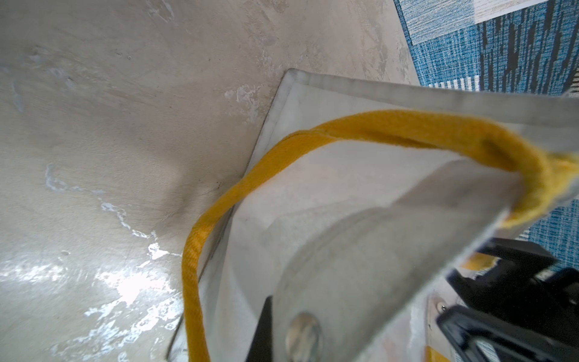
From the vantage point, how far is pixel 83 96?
0.136 meters

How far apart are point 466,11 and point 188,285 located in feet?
2.135

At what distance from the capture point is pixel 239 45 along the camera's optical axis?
19.9 cm

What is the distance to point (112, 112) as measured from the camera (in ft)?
0.481

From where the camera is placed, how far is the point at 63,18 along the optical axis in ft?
0.412

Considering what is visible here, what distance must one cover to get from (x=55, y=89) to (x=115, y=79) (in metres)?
0.033

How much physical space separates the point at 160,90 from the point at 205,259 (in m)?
0.150

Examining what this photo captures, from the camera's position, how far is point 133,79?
0.497ft

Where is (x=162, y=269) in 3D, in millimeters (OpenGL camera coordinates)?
(-109, -79, -183)

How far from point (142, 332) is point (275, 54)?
0.287 m

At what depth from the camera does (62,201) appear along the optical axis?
0.450ft

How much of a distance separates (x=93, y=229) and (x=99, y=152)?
53 mm

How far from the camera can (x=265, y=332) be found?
0.225 feet

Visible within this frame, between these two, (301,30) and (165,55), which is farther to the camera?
(301,30)

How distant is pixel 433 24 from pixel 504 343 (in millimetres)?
574

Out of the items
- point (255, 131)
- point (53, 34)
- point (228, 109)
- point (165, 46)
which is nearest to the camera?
point (53, 34)

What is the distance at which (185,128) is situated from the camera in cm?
17.9

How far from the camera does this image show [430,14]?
435 millimetres

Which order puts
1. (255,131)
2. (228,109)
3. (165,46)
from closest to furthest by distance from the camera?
(165,46), (228,109), (255,131)

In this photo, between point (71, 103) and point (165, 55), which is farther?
point (165, 55)

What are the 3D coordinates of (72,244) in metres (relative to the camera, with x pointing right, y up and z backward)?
(-0.149, -0.045, -0.143)

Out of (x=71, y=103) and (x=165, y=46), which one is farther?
(x=165, y=46)

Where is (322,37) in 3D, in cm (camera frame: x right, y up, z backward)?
(5.2, 17.1, -26.5)
